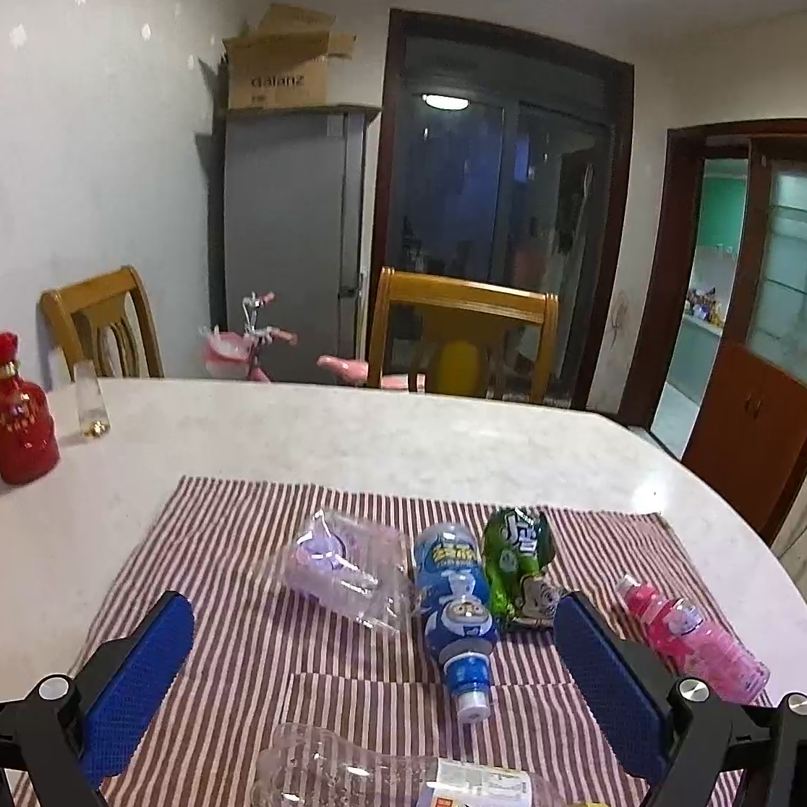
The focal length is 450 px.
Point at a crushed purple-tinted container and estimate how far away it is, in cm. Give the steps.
Position in the image: (346, 569)
Edge pixels: (290, 541), (409, 589)
Size in the image = sqrt((409 - 290)^2 + (589 - 541)^2) = 128 px
Physical size ≈ 10.6 cm
Depth = focal length * physical size / size in the image = 450 * 10.6 / 128 = 37.3 cm
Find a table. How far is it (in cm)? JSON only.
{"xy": [374, 428], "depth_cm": 65.6}
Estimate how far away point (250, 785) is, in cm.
22.0
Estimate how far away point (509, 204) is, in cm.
231.0
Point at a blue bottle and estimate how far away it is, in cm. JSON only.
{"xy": [455, 616], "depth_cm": 30.1}
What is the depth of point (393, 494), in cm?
51.2
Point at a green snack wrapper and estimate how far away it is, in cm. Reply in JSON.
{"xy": [519, 565], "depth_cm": 35.5}
